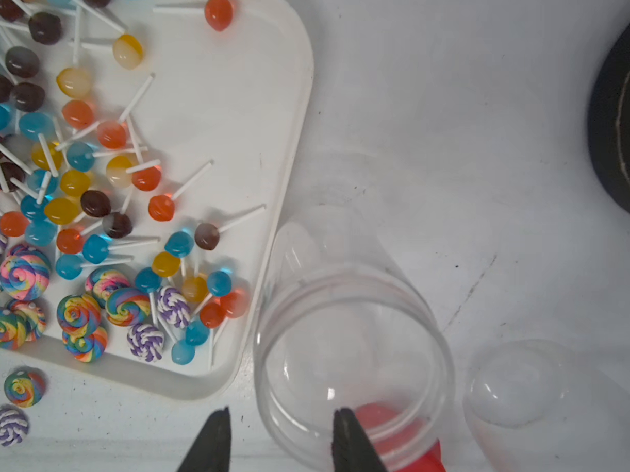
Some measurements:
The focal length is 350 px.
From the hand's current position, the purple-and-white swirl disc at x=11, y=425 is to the left.
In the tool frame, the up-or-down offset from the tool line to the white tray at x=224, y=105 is 6.1 cm up.
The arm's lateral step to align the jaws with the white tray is 3.2 cm left.
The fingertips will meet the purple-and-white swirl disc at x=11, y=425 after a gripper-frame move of 18.9 cm left, 13.3 cm down and 9.5 cm forward.
